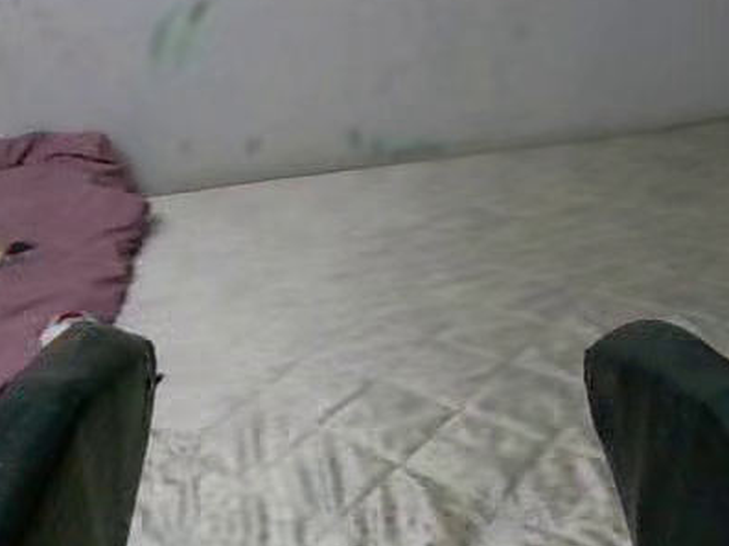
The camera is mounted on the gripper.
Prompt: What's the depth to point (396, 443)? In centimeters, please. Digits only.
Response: 68.1

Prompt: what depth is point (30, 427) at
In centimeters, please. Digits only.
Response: 6.8

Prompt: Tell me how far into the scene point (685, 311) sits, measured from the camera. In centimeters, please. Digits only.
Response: 83.6

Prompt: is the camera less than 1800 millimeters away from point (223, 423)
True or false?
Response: true

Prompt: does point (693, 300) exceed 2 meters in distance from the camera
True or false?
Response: false

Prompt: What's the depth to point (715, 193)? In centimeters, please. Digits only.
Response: 109.9

